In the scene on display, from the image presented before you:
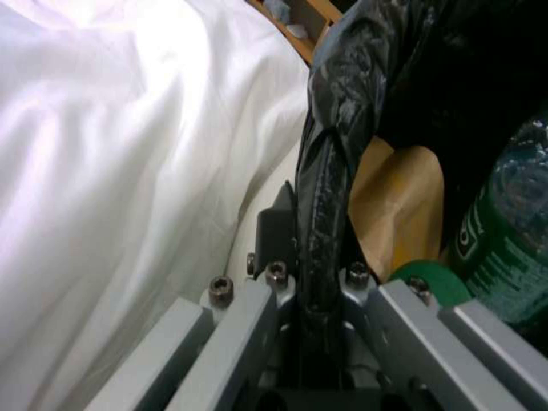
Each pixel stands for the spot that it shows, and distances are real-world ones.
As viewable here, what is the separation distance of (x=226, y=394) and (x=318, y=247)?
0.05 meters

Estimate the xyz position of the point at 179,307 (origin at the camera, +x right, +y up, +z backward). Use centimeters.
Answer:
(-2.7, -2.2, -7.9)

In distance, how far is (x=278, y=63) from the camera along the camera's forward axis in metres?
0.32

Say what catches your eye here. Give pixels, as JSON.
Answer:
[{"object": "brown paper bag", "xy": [400, 199]}]

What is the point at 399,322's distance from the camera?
75mm

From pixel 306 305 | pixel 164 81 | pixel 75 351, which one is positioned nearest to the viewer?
pixel 306 305

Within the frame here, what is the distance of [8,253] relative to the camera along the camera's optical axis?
0.10m

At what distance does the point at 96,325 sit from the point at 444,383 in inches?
6.15

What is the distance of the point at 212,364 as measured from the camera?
0.06 metres

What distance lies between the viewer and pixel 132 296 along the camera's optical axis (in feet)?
0.53

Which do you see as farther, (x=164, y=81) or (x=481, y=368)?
(x=164, y=81)

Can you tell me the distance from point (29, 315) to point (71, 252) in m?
0.02

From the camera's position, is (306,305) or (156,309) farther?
(156,309)

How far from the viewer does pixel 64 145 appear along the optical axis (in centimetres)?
12.9

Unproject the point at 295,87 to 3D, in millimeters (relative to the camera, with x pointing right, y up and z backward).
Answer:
(28, 112, -350)

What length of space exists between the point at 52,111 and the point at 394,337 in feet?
0.53

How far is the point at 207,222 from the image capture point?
222 mm

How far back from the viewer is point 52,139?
0.413 feet
